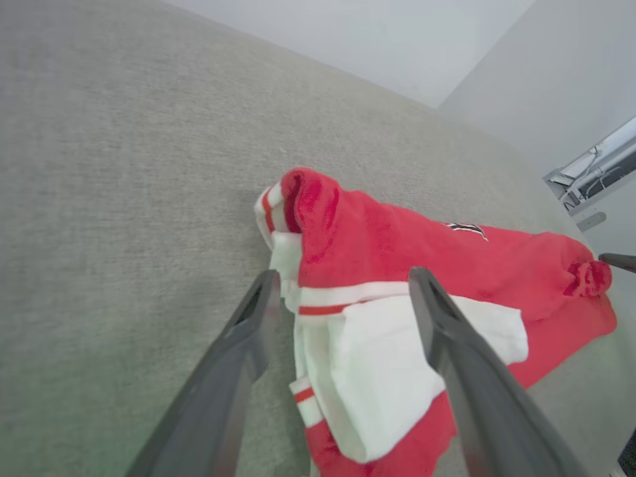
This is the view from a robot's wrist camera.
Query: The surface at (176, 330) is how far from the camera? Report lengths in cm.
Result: Roughly 13.7 cm from the viewpoint.
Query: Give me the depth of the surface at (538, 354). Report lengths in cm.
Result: Around 25.1 cm.
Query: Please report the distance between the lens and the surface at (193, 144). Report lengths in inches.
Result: Maybe 7.5 in.
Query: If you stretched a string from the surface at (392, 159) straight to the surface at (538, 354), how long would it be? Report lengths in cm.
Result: Straight line: 20.4 cm.
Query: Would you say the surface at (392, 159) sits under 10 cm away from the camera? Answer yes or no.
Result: No
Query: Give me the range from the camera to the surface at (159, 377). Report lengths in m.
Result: Around 0.127 m.
